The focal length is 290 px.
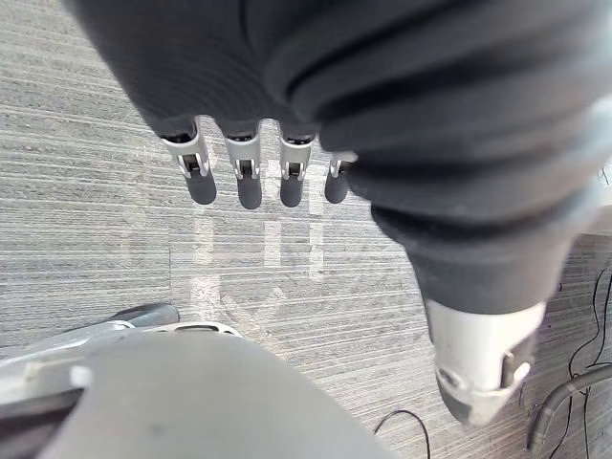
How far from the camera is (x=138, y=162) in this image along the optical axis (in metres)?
0.66

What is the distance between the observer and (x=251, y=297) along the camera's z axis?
70.0 centimetres

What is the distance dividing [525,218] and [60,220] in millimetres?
772

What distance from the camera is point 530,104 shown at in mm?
46

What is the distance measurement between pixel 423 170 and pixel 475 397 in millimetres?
91

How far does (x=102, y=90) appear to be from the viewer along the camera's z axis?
2.099ft

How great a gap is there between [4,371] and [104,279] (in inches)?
19.96

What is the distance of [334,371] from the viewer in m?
0.75

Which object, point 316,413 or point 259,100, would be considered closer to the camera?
point 259,100

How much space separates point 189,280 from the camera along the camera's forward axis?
0.68 metres

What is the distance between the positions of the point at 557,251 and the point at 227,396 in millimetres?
123

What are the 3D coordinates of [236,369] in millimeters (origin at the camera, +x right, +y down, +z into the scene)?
(-36, 63, 138)

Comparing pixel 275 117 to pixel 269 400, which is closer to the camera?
pixel 275 117

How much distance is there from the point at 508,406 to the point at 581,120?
1409 millimetres

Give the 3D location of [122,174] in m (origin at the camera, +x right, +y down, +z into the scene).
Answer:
(-0.422, -0.140, 0.646)

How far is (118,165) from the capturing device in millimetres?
642

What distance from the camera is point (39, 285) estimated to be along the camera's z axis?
566 millimetres

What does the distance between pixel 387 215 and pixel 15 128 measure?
813 mm

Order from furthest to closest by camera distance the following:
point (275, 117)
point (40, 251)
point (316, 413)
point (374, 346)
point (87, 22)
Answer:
1. point (374, 346)
2. point (40, 251)
3. point (316, 413)
4. point (275, 117)
5. point (87, 22)

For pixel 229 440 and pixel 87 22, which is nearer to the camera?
pixel 87 22

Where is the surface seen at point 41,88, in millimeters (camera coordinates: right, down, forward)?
(-558, -306, 591)

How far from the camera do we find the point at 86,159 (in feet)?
2.03

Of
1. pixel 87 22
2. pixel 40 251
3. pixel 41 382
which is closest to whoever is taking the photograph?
pixel 87 22
